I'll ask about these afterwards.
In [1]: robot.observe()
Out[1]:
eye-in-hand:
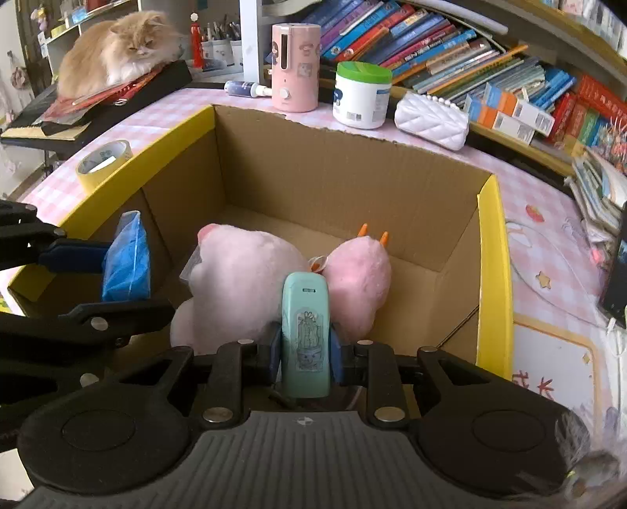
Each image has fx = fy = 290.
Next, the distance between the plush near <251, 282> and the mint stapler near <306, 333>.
Best guess: 4.8 centimeters.
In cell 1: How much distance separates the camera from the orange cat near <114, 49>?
I'd estimate 42.6 centimeters.
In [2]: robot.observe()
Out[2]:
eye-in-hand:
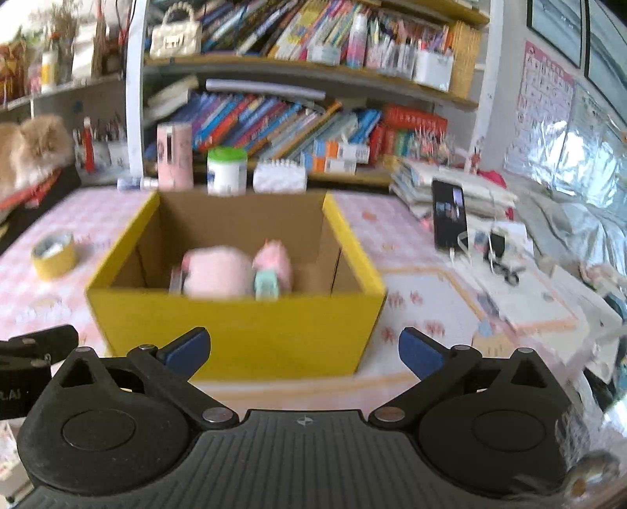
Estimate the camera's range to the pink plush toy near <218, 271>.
Maybe 29.2 centimeters.
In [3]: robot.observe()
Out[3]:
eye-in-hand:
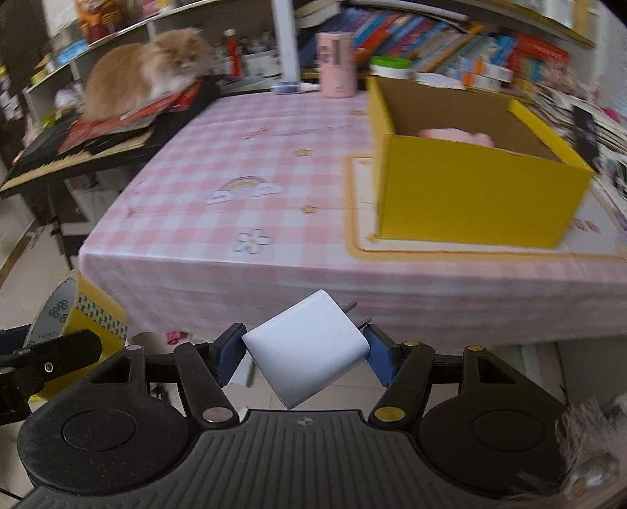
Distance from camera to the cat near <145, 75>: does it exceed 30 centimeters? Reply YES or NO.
YES
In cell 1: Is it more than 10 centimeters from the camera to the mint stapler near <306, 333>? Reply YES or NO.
YES
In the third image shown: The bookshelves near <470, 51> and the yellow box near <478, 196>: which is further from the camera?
I'd go with the bookshelves.
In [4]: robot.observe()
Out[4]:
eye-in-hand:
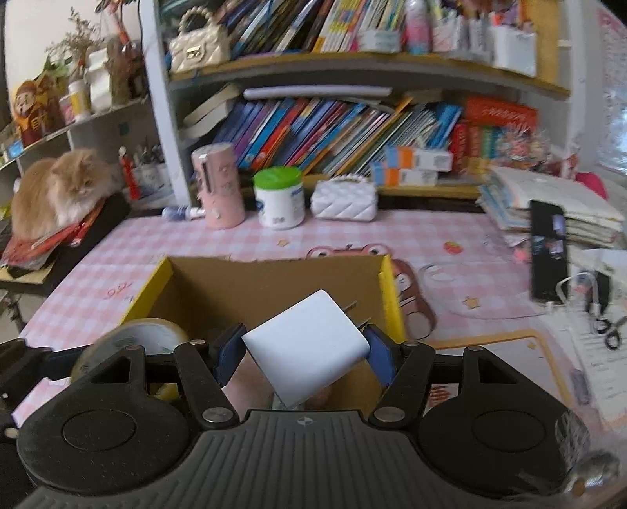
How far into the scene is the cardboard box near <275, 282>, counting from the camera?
The depth is 30.6 centimeters.
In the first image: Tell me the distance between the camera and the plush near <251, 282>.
15.8 centimeters or so.
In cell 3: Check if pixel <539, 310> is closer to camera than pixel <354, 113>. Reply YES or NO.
YES
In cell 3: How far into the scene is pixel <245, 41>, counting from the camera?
That's 74.4 centimeters.
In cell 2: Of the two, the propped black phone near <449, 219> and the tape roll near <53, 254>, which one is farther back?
Probably the propped black phone.
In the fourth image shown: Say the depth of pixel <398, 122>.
Roughly 57.4 centimeters.
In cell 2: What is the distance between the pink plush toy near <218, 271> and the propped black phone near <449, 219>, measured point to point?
It comes to 47.0 centimeters.
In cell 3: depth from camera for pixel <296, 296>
It's roughly 31.4 centimeters from the lens.
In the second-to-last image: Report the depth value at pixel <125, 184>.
105.6 centimeters.
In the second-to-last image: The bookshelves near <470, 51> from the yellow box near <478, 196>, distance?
Estimated: 69.0 centimeters.
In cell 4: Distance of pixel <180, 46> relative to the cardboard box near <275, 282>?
Best guess: 53.8 centimeters.
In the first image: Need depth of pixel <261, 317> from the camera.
15.7 centimeters from the camera.
